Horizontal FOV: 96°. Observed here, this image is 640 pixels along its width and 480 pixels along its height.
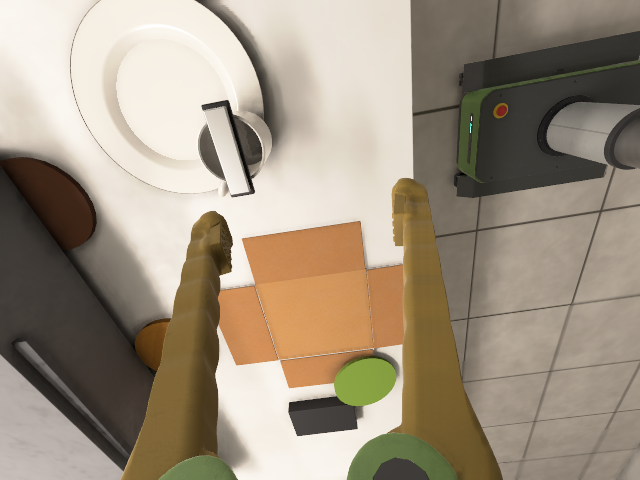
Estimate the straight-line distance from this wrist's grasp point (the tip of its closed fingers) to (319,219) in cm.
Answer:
37.8

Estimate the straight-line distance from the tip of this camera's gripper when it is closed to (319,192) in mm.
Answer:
359

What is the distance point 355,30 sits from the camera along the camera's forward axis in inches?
16.22

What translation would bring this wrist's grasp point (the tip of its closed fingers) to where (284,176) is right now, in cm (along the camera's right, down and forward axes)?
(-5.7, -9.7, 33.7)

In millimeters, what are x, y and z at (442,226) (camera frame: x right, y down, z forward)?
(614, -68, 1438)

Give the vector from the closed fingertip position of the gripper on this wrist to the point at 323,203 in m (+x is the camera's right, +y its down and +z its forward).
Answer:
(0.013, -0.052, 0.362)

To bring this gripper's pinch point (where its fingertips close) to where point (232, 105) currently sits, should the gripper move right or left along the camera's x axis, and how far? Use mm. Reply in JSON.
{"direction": "left", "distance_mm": 130}

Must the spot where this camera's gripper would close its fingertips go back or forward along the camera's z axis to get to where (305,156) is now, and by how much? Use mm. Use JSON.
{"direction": "forward", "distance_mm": 321}

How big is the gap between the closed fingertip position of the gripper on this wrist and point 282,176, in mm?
355

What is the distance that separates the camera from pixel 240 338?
0.682 m

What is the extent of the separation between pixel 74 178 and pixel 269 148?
0.364 m

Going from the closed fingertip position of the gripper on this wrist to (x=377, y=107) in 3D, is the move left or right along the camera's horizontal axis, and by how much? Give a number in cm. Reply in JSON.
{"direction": "right", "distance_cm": 9.8}

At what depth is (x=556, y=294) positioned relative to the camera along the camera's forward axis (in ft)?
5.440

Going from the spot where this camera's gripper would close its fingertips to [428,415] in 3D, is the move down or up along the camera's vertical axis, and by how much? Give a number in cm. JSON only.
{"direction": "down", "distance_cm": 4.9}

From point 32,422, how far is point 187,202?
1.580 ft

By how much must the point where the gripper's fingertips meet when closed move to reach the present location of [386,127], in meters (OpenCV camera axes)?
(0.116, -0.170, 0.302)

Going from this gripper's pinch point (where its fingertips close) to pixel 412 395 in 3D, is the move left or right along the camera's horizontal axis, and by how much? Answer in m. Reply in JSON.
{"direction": "right", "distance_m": 0.025}

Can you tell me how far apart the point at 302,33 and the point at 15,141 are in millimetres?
499

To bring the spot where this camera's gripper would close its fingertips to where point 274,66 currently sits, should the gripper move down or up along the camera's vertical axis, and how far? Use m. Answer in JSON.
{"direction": "up", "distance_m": 0.244}

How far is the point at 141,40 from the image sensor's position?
16.01 inches
